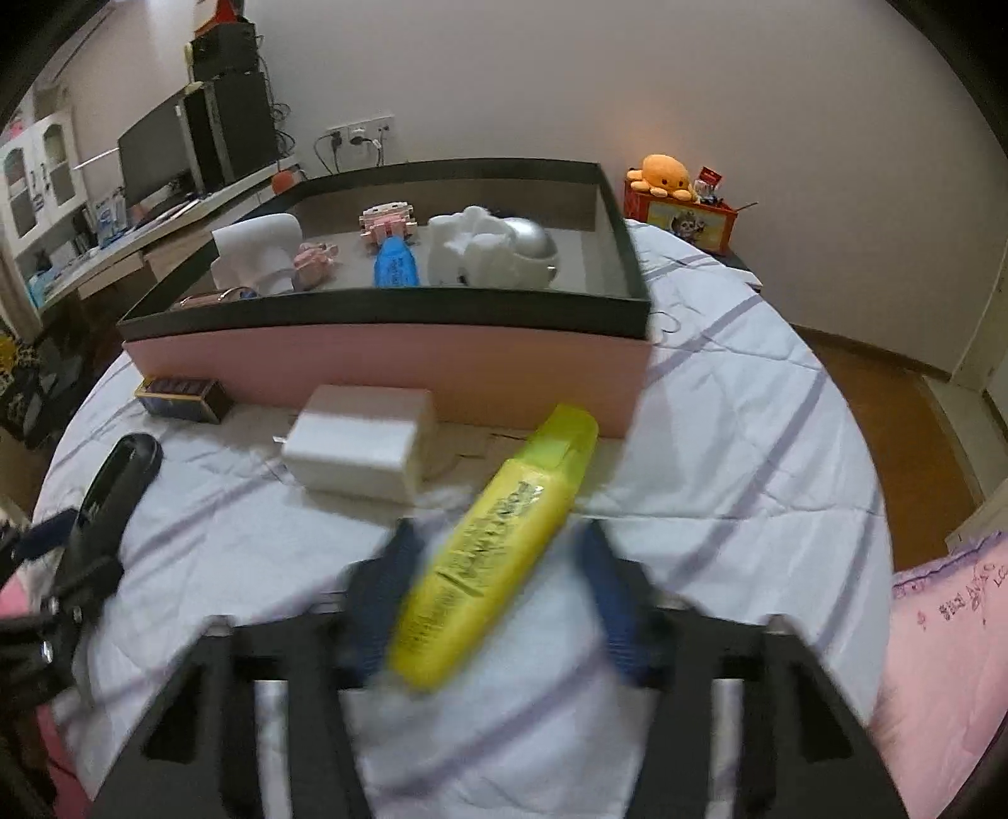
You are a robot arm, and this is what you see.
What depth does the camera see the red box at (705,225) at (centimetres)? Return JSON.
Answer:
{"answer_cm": 91.4}
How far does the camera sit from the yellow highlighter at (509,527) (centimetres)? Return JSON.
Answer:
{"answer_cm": 10.8}
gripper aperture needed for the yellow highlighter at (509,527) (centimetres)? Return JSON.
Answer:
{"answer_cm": 2.4}
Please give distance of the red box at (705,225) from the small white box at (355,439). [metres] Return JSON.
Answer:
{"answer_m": 1.201}
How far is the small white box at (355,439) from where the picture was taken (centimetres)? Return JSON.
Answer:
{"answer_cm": 12.7}
